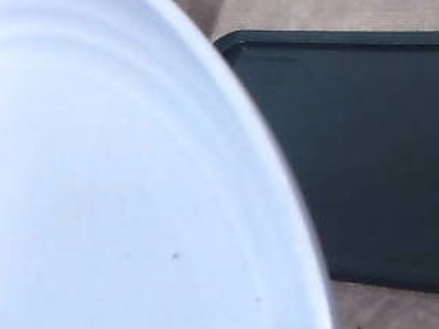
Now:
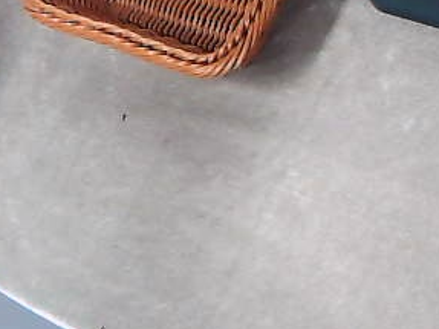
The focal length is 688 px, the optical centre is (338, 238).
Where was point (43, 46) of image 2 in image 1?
out of view
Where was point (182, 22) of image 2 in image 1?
out of view
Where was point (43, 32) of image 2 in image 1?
out of view
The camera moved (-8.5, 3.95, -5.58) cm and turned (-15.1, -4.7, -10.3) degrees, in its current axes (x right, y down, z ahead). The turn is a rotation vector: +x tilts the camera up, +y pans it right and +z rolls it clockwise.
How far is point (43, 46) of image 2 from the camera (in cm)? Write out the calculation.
In image 1: out of view, so can't triangulate
Depth by eye: about 54.7 cm
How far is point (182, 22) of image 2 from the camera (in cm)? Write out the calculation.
In image 1: out of view, so can't triangulate
Depth by eye: about 50.3 cm
